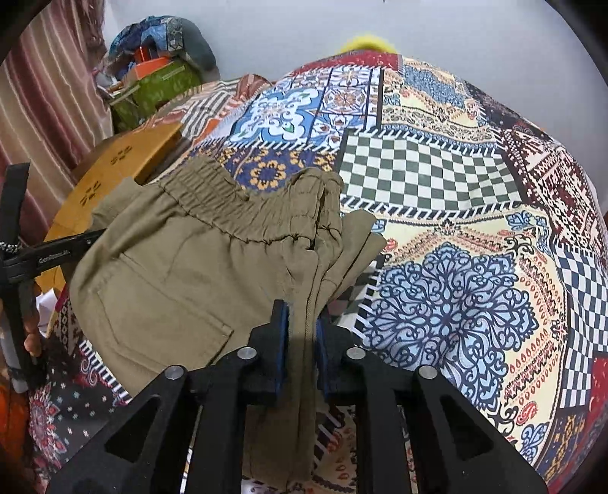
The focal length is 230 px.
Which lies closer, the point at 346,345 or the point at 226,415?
the point at 226,415

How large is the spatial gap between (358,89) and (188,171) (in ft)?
0.915

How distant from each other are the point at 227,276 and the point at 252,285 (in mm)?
17

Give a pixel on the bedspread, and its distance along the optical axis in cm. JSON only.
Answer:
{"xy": [456, 228], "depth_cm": 16.9}

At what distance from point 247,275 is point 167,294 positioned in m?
0.053

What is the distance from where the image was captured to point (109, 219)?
18.6cm

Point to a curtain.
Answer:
(49, 94)

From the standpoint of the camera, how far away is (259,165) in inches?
10.59

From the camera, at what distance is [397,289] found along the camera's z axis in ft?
0.521

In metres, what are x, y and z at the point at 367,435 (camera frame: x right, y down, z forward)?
(0.017, 0.044, 0.042)

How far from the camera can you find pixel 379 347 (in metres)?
0.135

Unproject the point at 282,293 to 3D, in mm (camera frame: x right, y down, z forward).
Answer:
(-8, 22, 124)

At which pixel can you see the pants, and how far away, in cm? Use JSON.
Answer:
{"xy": [212, 274], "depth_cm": 13.3}

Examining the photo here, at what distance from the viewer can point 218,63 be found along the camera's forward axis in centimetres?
101.6

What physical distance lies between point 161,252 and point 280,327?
0.106 m

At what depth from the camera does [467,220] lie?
0.553 feet

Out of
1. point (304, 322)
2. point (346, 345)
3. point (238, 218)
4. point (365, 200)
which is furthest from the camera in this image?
point (365, 200)

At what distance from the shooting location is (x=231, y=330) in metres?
0.116

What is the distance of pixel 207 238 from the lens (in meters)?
0.148
